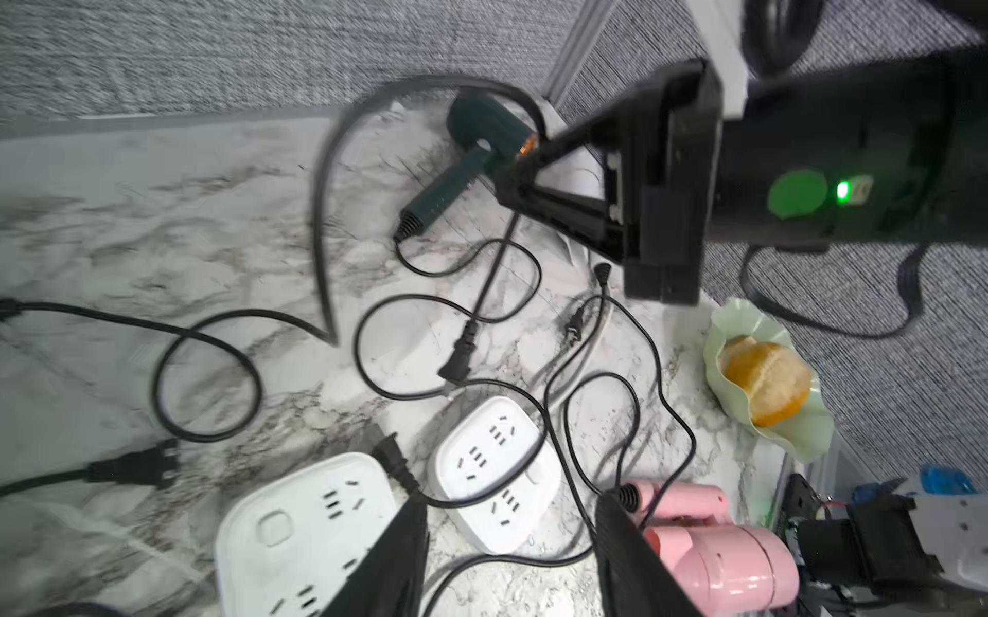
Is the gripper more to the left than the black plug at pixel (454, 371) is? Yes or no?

No.

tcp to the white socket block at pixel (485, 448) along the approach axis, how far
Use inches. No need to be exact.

Roughly 6 in.

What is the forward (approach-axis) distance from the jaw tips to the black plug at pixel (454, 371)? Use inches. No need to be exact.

Roughly 8 in.

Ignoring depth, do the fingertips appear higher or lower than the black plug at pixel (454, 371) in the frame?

Lower.

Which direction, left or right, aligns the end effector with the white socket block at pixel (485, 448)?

Left.

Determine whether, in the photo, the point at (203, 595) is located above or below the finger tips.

Below.

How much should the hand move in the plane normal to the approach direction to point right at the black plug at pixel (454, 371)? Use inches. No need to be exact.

2 in left, 4 in down.

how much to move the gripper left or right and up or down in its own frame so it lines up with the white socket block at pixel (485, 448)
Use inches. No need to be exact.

1 in left, 5 in down.

